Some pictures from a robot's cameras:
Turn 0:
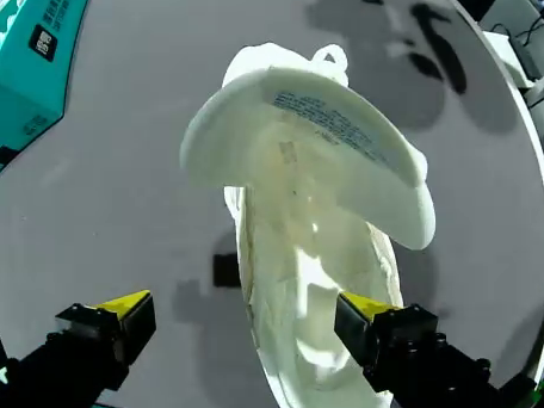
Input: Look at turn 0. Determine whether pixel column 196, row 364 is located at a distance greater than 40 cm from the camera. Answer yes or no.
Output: no
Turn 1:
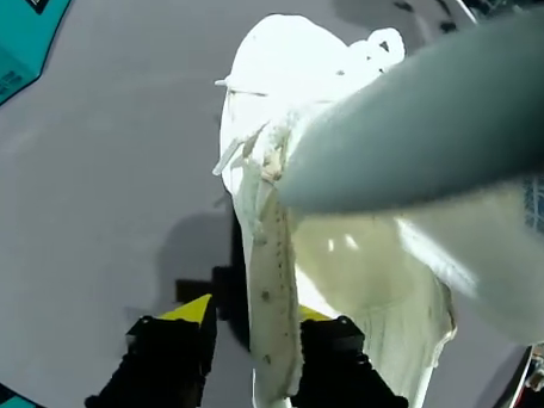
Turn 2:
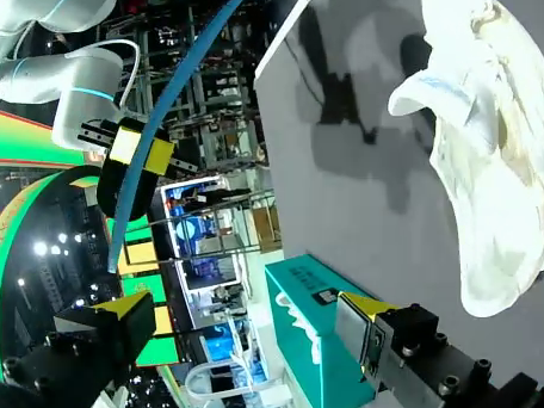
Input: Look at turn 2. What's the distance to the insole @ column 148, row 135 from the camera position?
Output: The range from the camera to the insole @ column 148, row 135 is 14.5 cm.
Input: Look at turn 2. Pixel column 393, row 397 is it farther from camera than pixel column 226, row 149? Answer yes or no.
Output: no
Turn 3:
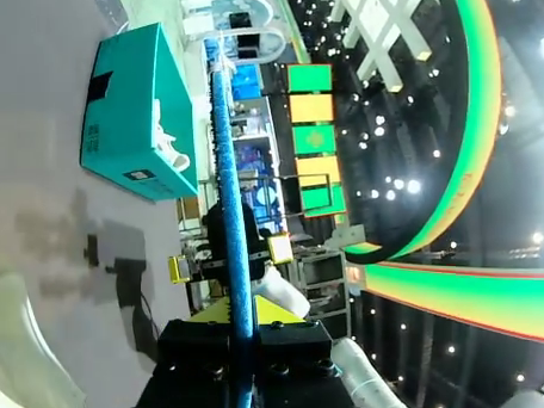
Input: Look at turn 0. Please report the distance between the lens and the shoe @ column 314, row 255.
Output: The estimated depth of the shoe @ column 314, row 255 from the camera is 16.5 cm.
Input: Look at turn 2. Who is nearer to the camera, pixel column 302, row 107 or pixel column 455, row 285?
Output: Of pixel column 302, row 107 and pixel column 455, row 285, the lower depth value goes to pixel column 455, row 285.
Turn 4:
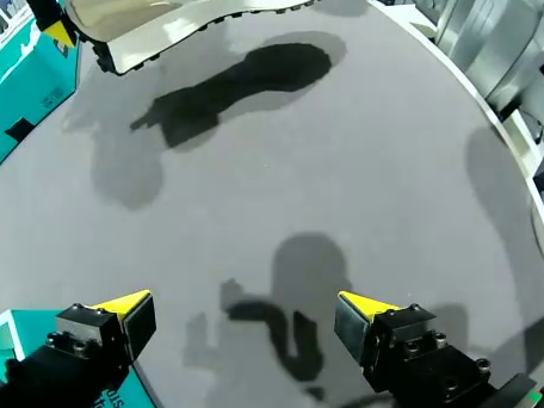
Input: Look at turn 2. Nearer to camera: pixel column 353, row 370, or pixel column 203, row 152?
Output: In the depth comparison of pixel column 353, row 370 and pixel column 203, row 152, the closer one is pixel column 353, row 370.
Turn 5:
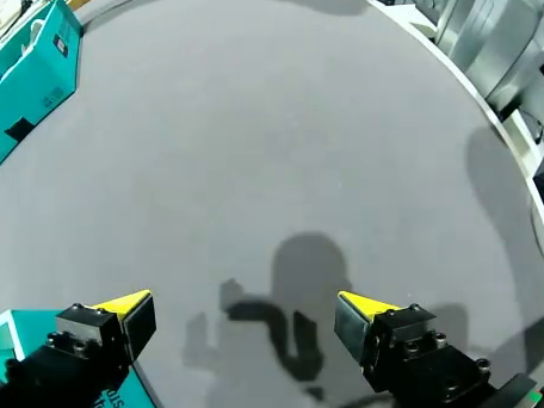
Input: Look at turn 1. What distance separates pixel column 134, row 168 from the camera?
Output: In camera coordinates, pixel column 134, row 168 has a depth of 16.7 cm.
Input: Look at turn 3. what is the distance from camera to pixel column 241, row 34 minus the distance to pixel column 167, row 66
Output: The front-to-back separation from pixel column 167, row 66 back to pixel column 241, row 34 is 431.8 cm.
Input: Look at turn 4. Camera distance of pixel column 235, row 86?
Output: From the lens, pixel column 235, row 86 is about 30.8 cm away.
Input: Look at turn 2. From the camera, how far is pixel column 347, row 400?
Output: The z-distance from the camera to pixel column 347, row 400 is 40.7 cm.
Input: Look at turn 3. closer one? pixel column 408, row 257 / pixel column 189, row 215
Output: Comparing pixel column 408, row 257 and pixel column 189, row 215, the smaller distance from the camera belongs to pixel column 189, row 215.
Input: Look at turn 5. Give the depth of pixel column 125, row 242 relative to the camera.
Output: The camera is separated from pixel column 125, row 242 by 25.5 cm.
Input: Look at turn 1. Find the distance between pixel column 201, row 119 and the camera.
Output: Pixel column 201, row 119 sits 17.4 cm from the camera.
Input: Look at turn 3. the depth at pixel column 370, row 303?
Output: Pixel column 370, row 303 appears at a camera distance of 627.9 cm.
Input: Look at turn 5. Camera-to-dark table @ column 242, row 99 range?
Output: The camera sees the dark table @ column 242, row 99 at a depth of 30.1 cm.
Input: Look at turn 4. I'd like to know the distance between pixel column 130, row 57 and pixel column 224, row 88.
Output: The Euclidean distance from pixel column 130, row 57 to pixel column 224, row 88 measures 15.7 cm.
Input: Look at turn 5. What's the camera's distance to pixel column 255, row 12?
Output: The estimated depth of pixel column 255, row 12 from the camera is 36.3 cm.
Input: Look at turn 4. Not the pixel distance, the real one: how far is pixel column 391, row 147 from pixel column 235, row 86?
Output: A straight line from pixel column 391, row 147 to pixel column 235, row 86 would be 21.3 cm long.
